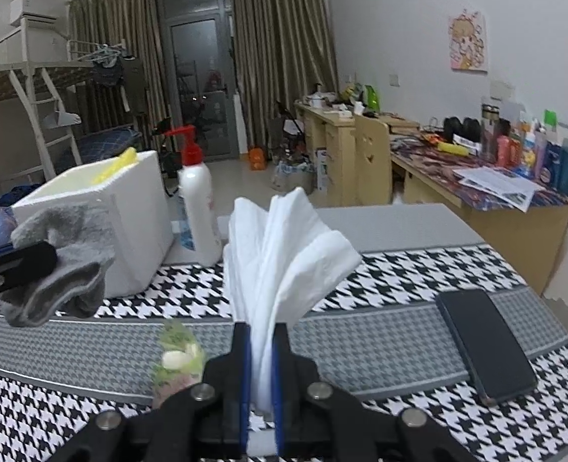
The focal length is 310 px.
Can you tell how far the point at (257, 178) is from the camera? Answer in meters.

About 3.210 m from the camera.

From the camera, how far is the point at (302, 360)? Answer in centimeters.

It's about 9.6 cm away.

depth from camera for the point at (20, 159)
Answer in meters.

Somewhere near 2.211 m.

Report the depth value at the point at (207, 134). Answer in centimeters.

Close to 385.9 cm.

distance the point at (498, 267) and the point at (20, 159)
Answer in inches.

Close to 140.9 in.

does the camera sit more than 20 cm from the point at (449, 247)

Yes

